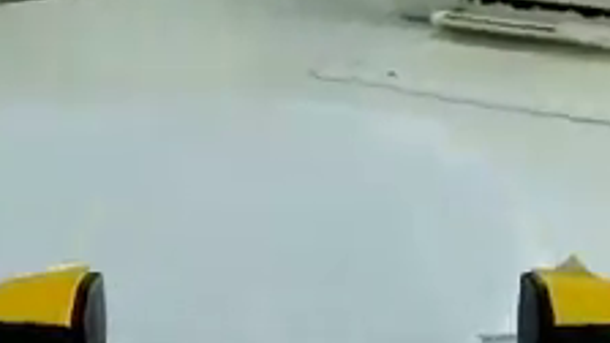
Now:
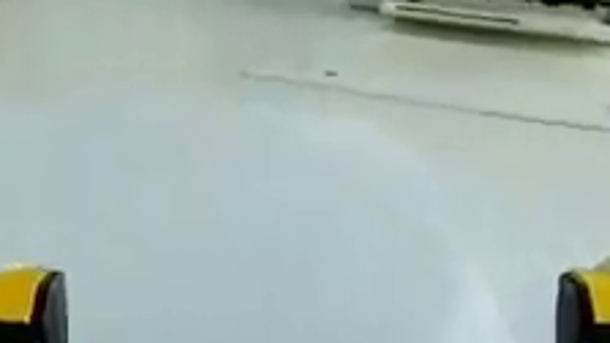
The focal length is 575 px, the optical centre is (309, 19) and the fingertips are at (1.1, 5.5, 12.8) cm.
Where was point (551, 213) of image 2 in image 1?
[587, 204]
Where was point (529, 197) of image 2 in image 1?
[576, 184]
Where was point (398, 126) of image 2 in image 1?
[449, 125]
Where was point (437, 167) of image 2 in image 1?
[494, 157]
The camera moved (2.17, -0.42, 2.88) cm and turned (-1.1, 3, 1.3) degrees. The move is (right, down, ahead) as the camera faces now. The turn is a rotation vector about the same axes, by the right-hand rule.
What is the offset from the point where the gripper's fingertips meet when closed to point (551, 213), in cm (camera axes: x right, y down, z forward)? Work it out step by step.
Match in image 1: (587, 204)
Lens distortion: too large to triangulate
Depth by eye ≈ 21.5 cm
Right of the camera ≈ 10.1 cm
Down from the camera ≈ 8.1 cm
Offset = (right, down, depth) - fingertips = (10.1, 8.1, 21.5) - (1.1, 5.5, 12.8) = (9.0, 2.6, 8.7) cm
Is that point where the fingertips would close? no
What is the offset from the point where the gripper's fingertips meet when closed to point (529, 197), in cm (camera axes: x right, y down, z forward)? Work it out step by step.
Match in image 1: (576, 184)
Lens distortion: too large to triangulate
Depth by eye ≈ 23.0 cm
Right of the camera ≈ 9.6 cm
Down from the camera ≈ 7.8 cm
Offset = (right, down, depth) - fingertips = (9.6, 7.8, 23.0) - (1.1, 5.5, 12.8) = (8.5, 2.3, 10.2) cm
Is that point where the fingertips would close? no
